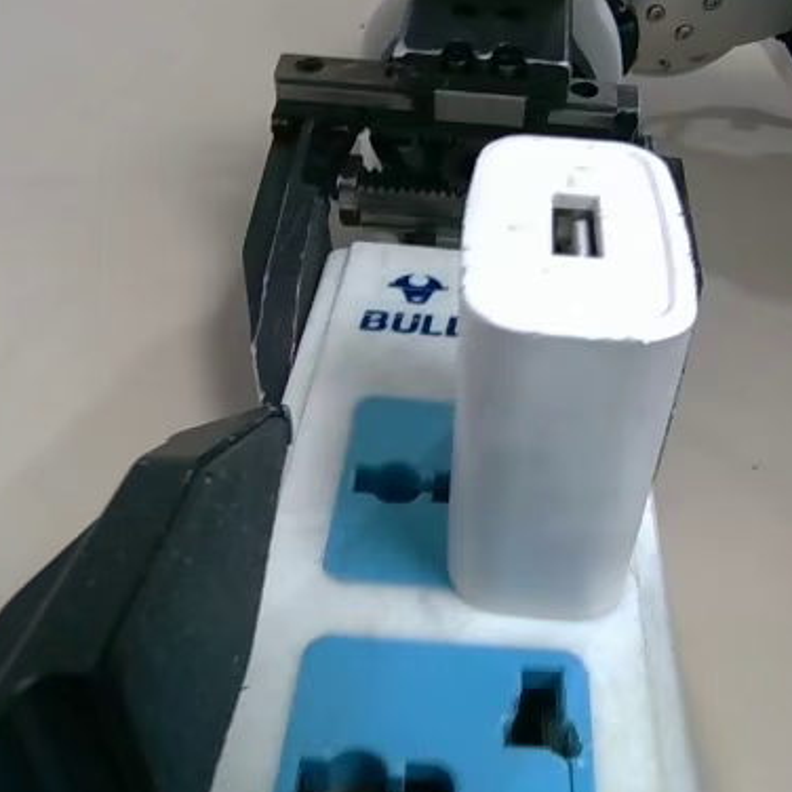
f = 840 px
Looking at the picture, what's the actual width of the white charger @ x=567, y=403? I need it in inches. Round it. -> It measures about 1 in.
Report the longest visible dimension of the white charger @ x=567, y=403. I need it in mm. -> Estimated 65 mm.
